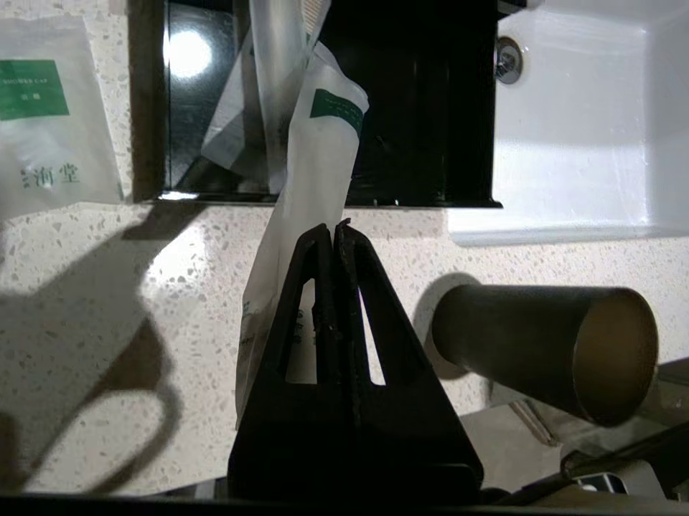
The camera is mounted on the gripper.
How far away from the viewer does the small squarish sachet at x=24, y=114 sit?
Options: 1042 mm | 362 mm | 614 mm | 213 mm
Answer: 213 mm
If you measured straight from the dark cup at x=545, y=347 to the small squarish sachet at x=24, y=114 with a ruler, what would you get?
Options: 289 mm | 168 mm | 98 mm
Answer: 289 mm
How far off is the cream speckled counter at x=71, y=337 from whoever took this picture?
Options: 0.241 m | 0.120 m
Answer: 0.241 m
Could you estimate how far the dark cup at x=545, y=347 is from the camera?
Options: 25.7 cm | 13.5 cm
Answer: 25.7 cm
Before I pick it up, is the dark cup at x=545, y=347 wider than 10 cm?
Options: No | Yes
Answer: No
